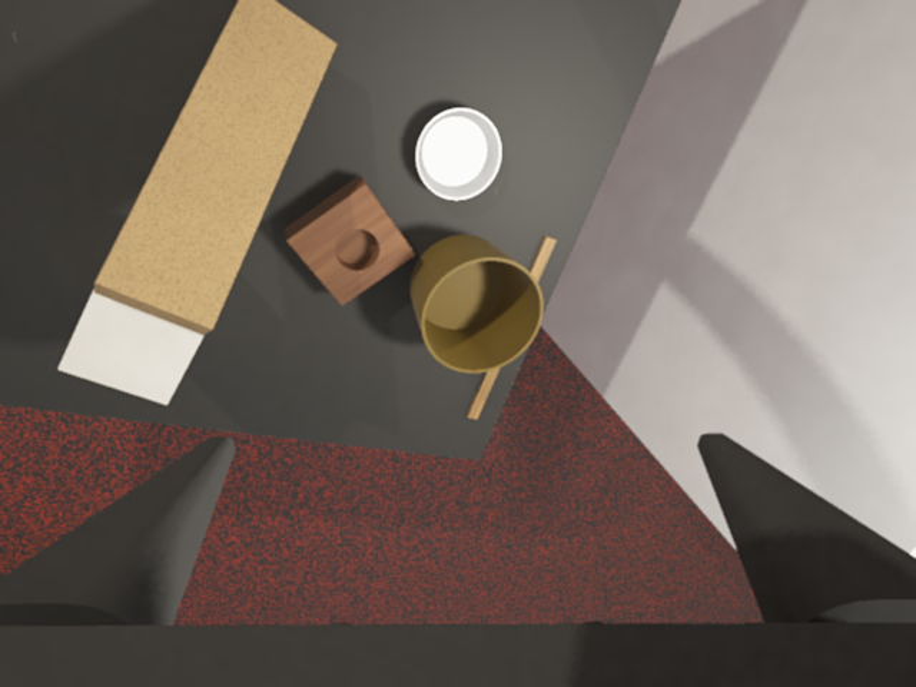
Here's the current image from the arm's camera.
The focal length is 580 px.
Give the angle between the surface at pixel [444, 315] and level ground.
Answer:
~0 deg
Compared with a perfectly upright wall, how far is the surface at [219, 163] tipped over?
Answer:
~54 deg
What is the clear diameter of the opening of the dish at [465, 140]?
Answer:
~67 mm
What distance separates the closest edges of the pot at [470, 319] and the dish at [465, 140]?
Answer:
~35 mm
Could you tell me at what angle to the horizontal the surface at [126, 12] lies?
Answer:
~0 deg
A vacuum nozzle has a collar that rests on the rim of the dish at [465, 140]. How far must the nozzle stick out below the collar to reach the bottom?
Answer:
~14 mm
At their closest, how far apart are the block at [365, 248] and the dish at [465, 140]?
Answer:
~38 mm
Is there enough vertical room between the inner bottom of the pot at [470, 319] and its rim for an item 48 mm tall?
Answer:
yep
